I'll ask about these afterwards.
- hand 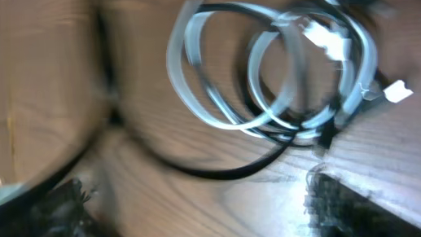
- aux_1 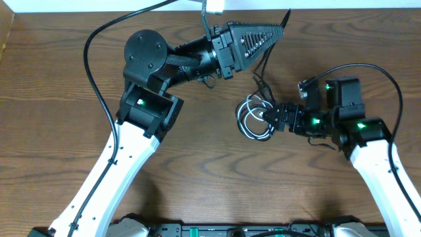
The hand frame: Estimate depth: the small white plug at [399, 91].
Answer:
19.2 cm.
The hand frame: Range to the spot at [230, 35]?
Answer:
26.9 cm.
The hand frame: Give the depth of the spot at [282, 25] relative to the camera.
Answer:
23.5 cm.
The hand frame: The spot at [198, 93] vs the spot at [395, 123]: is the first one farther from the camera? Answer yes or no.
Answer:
Yes.
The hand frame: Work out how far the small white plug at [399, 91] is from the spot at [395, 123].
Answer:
2.3 cm.
